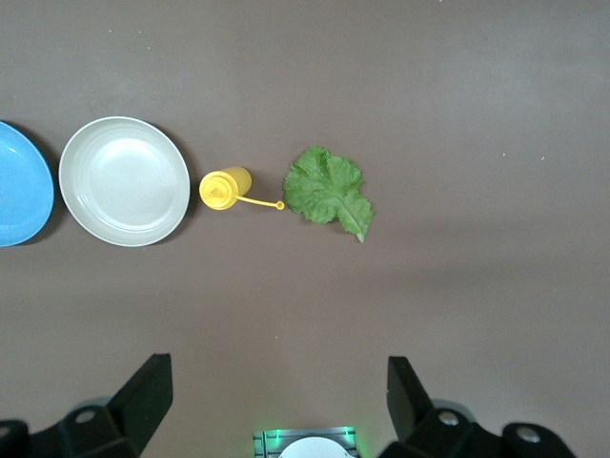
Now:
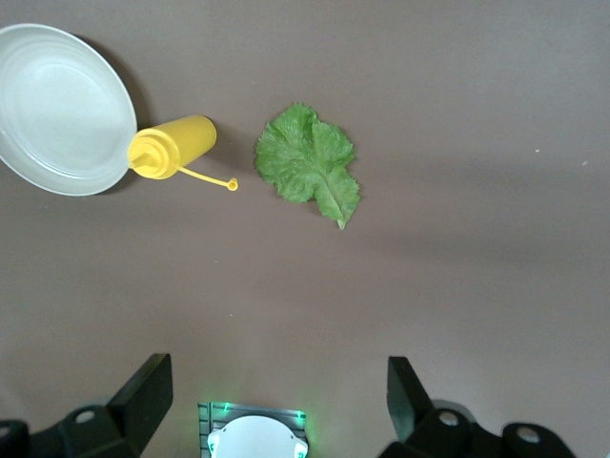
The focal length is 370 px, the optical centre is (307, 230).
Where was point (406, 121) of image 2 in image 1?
[398, 147]
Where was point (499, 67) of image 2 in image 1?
[460, 97]
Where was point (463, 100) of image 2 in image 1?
[439, 125]
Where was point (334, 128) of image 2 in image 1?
[344, 159]
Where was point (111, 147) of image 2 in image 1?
[166, 202]
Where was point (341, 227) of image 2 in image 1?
[361, 240]
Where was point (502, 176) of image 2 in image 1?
[482, 178]
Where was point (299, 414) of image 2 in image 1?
[347, 431]
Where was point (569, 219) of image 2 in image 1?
[544, 206]
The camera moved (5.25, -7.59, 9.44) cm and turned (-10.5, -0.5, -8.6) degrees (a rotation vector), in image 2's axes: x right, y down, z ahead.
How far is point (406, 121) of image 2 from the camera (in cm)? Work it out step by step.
In image 1: (398, 147)
Lens distortion: small
With the camera's turn undone = (398, 147) rotated by (10.5, 0.5, 8.6) degrees = (424, 88)
Disparity in y = 88 - 121 = -33 px
Pixels from centre = 88 - 230 = -142 px
Depth = (focal length · move down - pixels from centre · move ahead) / disparity = (370 · (-7.59) - (-142) · 9.44) / (-33) = (-2808.3 - (-1340.48)) / (-33) = -1467.82 / (-33) = 44.5 cm
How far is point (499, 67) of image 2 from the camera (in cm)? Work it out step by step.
In image 1: (460, 97)
Lens distortion: small
With the camera's turn undone = (460, 97) rotated by (10.5, 0.5, 8.6) degrees = (502, 42)
Disparity in y = 42 - 67 = -25 px
Pixels from centre = 42 - 230 = -188 px
Depth = (focal length · move down - pixels from centre · move ahead) / disparity = (370 · (-7.59) - (-188) · 9.44) / (-25) = (-2808.3 - (-1774.72)) / (-25) = -1033.58 / (-25) = 41.3 cm
